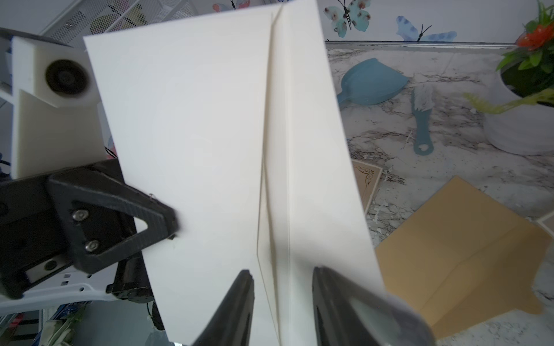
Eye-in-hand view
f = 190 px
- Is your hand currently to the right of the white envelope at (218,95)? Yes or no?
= Yes
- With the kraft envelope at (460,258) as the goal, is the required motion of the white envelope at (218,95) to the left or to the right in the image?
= right
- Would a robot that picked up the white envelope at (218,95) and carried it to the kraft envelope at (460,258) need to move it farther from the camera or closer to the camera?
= farther
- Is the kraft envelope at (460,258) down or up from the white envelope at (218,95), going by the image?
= down
